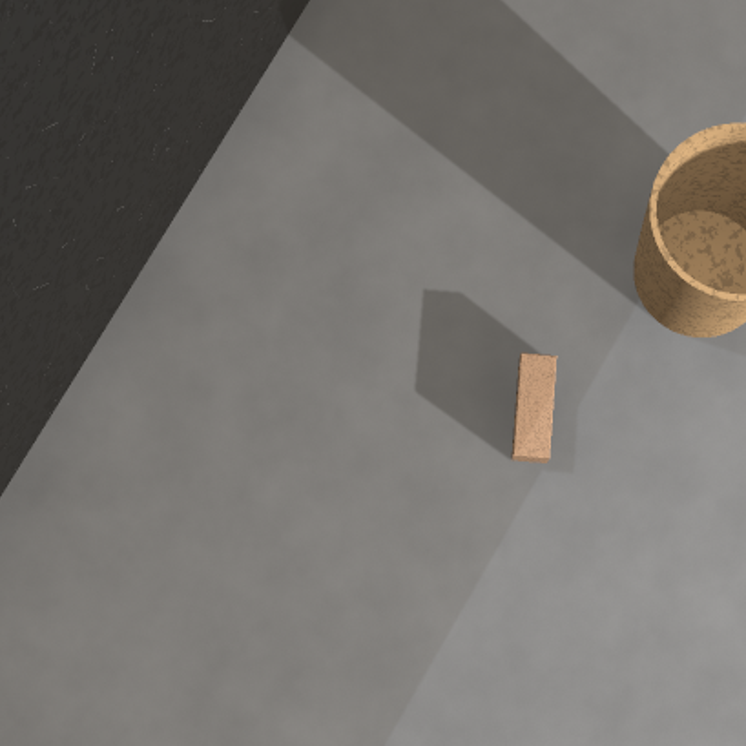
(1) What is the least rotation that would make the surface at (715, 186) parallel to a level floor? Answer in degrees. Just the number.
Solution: 87
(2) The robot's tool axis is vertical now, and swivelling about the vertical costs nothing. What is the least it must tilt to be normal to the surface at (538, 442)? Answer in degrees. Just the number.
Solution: 0
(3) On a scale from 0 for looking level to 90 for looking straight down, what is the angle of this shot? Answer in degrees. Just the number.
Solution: 82
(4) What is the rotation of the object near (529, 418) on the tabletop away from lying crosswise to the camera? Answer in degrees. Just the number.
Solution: 85
